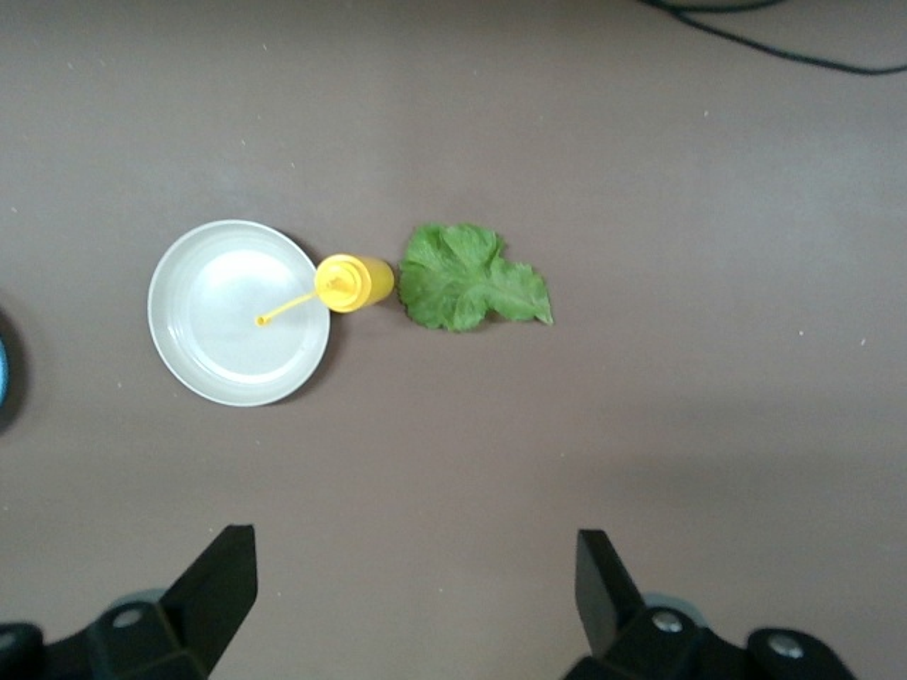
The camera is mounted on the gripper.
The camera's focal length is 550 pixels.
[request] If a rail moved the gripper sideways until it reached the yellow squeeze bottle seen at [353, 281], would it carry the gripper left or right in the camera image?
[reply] left
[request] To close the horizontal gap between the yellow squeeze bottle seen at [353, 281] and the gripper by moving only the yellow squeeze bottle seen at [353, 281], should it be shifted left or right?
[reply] right
